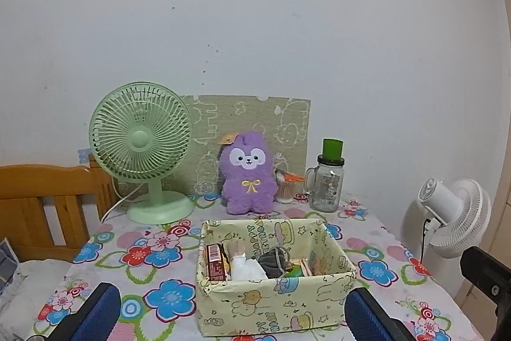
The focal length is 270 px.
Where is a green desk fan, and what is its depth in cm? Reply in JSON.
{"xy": [141, 123], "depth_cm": 49.0}
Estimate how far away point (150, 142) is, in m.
0.502
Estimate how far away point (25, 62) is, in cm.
56.8
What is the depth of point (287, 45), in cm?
63.5
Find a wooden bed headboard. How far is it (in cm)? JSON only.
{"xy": [4, 197], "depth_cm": 70.8}
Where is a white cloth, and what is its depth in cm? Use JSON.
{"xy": [36, 278], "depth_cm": 52.6}
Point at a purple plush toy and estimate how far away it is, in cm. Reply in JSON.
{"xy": [246, 161], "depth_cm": 66.8}
